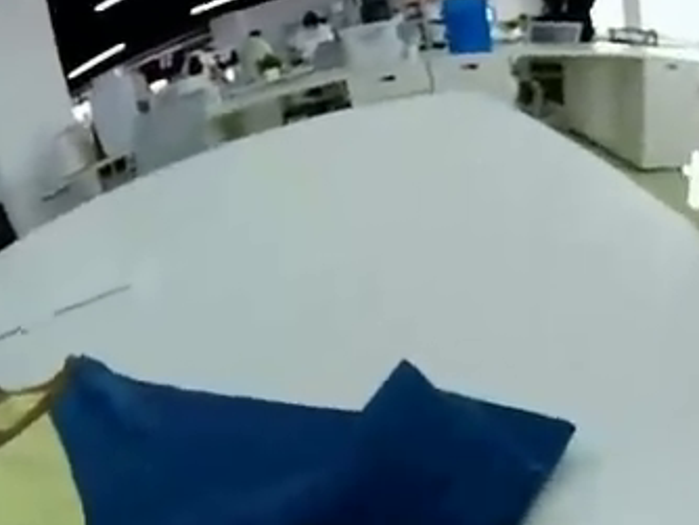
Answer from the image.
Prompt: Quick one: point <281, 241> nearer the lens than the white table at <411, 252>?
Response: no

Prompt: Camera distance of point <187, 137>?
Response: The camera is 171.3 centimeters from point <187, 137>.

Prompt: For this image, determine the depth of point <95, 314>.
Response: It's roughly 36.5 centimeters from the lens.

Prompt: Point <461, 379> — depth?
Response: Somewhere near 18.5 centimeters.

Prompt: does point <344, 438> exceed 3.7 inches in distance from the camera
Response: yes

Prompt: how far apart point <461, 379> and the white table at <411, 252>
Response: 12.7 centimeters or so.

